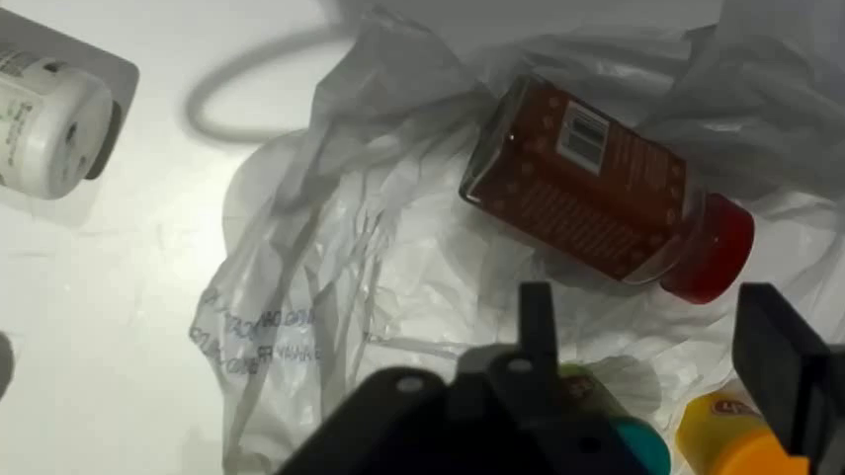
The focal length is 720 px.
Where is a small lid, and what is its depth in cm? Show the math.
Location: (700, 277)
Edges: (687, 300), (738, 206)
Size in pixels = sqrt((738 - 687)^2 + (300 - 206)^2) = 107 px
Real size ≈ 4.1 cm
Distance = focal length * real size / size in pixels = 720 * 4.1 / 107 = 27.6 cm
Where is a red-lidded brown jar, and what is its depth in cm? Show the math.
Location: (586, 186)
Edges: (578, 260), (645, 139)
Size in pixels = sqrt((645 - 578)^2 + (260 - 139)^2) = 138 px
Real size ≈ 4.8 cm
Distance = focal length * real size / size in pixels = 720 * 4.8 / 138 = 25.0 cm
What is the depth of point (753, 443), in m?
0.295
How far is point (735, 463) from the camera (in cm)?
29.5
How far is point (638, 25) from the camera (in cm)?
29.9
